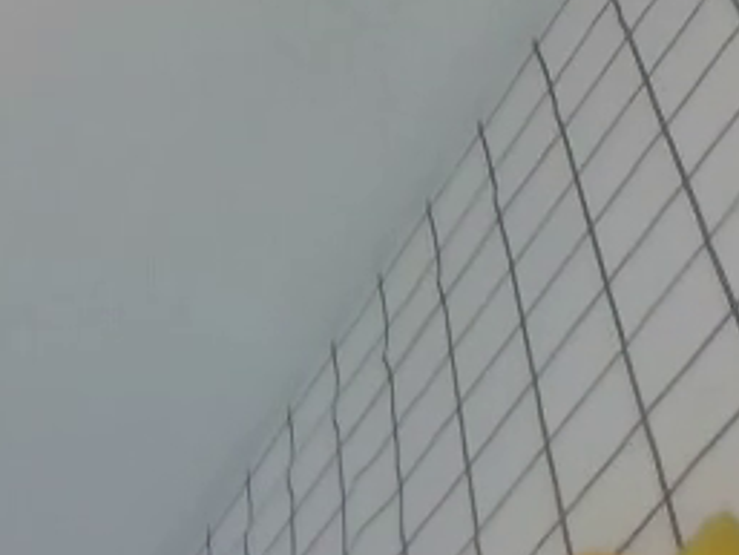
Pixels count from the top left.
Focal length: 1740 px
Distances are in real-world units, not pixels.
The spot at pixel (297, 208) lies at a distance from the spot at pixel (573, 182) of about 17.4 cm.
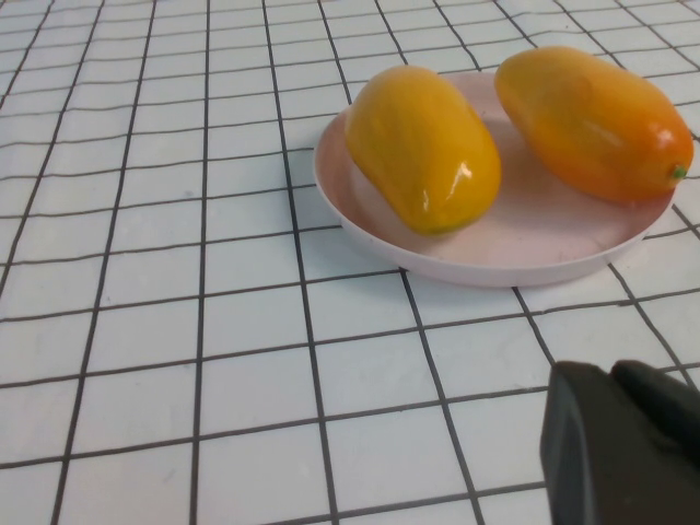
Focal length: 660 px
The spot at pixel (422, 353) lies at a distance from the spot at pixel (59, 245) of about 20.1 cm.
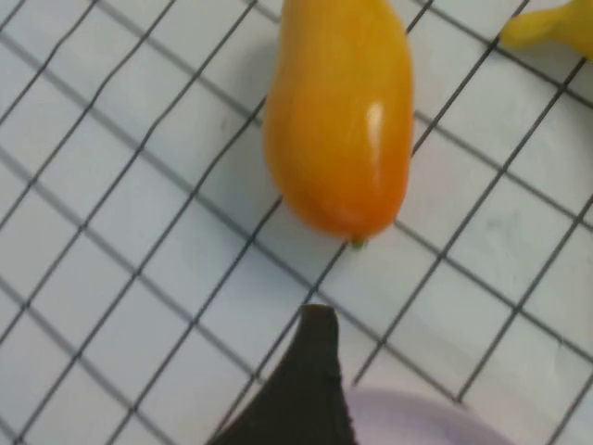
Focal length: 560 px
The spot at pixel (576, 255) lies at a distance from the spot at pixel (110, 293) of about 23.0 cm.
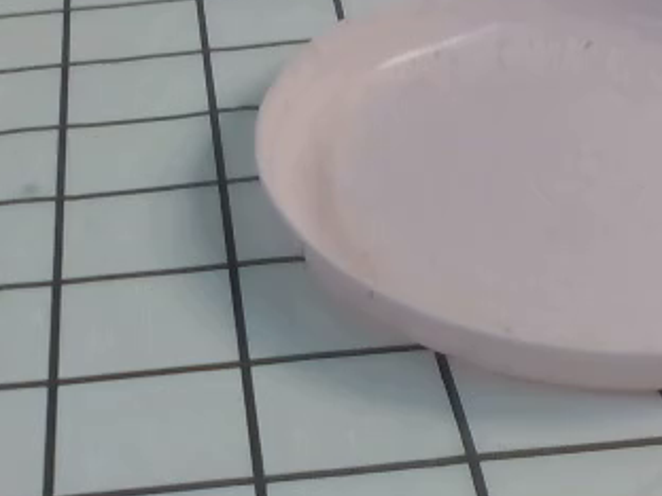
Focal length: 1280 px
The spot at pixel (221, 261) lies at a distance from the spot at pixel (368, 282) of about 5.2 cm.
